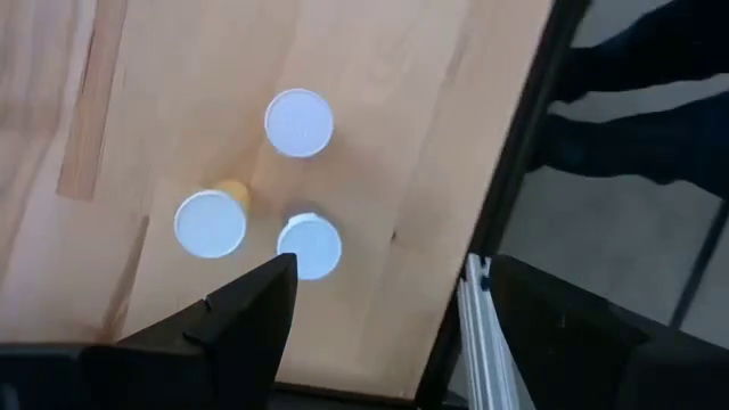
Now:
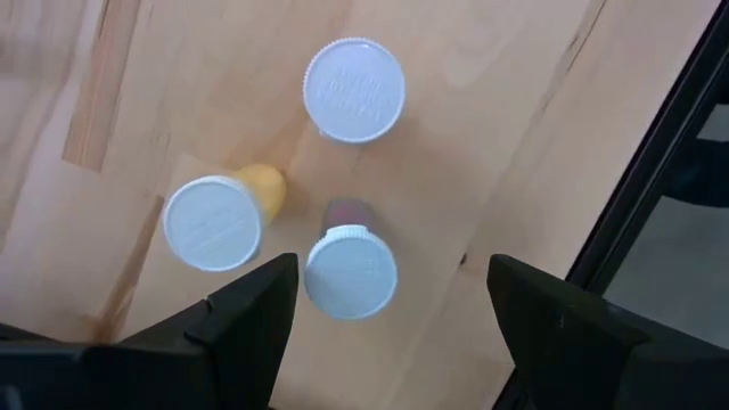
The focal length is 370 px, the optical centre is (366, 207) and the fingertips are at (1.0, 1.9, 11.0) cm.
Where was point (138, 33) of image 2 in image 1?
[116, 88]
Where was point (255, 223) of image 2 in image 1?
[242, 221]
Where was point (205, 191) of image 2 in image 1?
[204, 201]
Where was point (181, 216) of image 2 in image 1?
[188, 221]
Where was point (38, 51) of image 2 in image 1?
[28, 109]
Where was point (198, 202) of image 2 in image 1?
[200, 209]
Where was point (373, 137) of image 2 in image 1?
[315, 152]
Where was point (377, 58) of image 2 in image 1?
[312, 101]
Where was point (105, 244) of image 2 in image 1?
[100, 261]
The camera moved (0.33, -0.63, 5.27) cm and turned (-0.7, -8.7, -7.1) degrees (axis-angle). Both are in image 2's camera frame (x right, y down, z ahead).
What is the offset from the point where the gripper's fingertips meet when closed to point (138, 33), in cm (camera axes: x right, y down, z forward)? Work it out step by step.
Same point in image 1: (116, 88)
Lens distortion: small
With the camera's turn undone = (116, 88) rotated by (0.7, 8.7, 7.1) degrees = (205, 68)
Parallax in x = 205 - 138 = 67 px
Pixels from centre = 205 - 366 = -161 px
Depth = (focal length · move right - pixels from centre · move ahead) / parallax = (370 · 0.33 - (-161) · 5.27) / 67 = (122.1 - (-848.47)) / 67 = 970.57 / 67 = 14.5 cm
Right of the camera ≈ -9.1 cm
Down from the camera ≈ -6.9 cm
Offset = (right, down, depth) - fingertips = (-9.1, -6.9, 14.5) - (1.0, 1.9, 11.0) = (-10.1, -8.8, 3.5) cm
Between the fingers? no
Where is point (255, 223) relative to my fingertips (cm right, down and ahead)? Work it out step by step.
Same point in image 1: (242, 221)
Lens distortion: small
With the camera's turn undone = (242, 221) rotated by (0.7, 8.7, 7.1) degrees = (301, 205)
Parallax in x = 301 - 255 = 46 px
Pixels from centre = 301 - 366 = -65 px
Depth = (focal length · move right - pixels from centre · move ahead) / parallax = (370 · 0.33 - (-65) · 5.27) / 46 = (122.1 - (-342.55)) / 46 = 464.65 / 46 = 10.1 cm
Right of the camera = (x - centre x) · depth / focal length = (255 - 366) · 10.1 / 370 = -3.0 cm
Down from the camera = (y - centre y) · depth / focal length = (223 - 207) · 10.1 / 370 = 0.4 cm
Offset = (right, down, depth) - fingertips = (-3.0, 0.4, 10.1) - (1.0, 1.9, 11.0) = (-4.0, -1.5, -0.9) cm
Between the fingers? maybe
